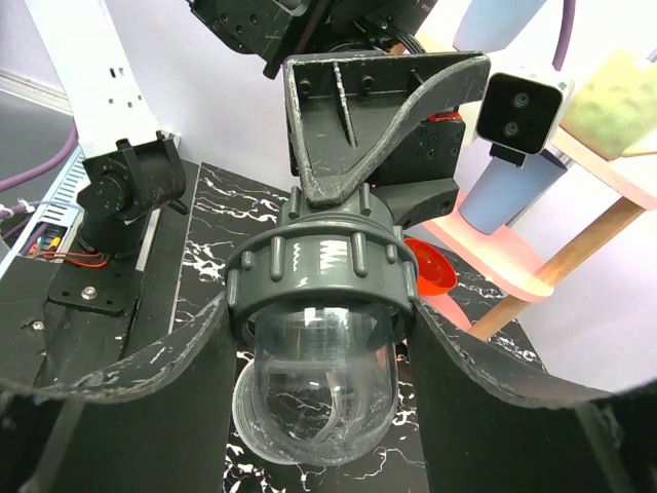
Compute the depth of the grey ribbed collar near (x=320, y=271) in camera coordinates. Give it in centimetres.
Depth: 11 centimetres.
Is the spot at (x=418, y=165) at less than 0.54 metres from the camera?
Yes
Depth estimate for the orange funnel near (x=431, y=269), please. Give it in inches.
The depth is 27 inches.
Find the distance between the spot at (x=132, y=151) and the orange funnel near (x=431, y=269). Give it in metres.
It comes to 0.50 metres.
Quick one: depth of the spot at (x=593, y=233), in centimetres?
I'd say 51 centimetres.
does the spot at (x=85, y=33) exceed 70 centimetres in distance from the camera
No
